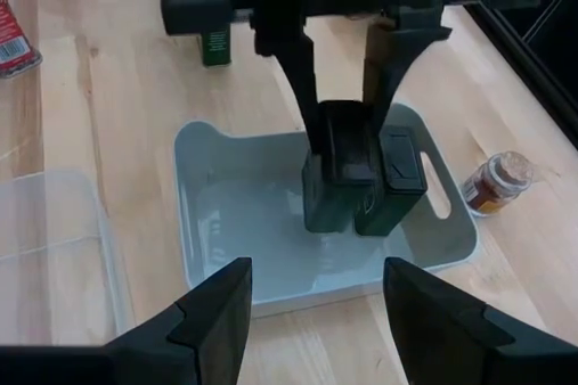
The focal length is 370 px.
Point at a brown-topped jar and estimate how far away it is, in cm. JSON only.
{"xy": [497, 182], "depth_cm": 31.1}
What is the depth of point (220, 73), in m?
0.400
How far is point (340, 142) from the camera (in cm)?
22.2
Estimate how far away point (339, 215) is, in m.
0.260
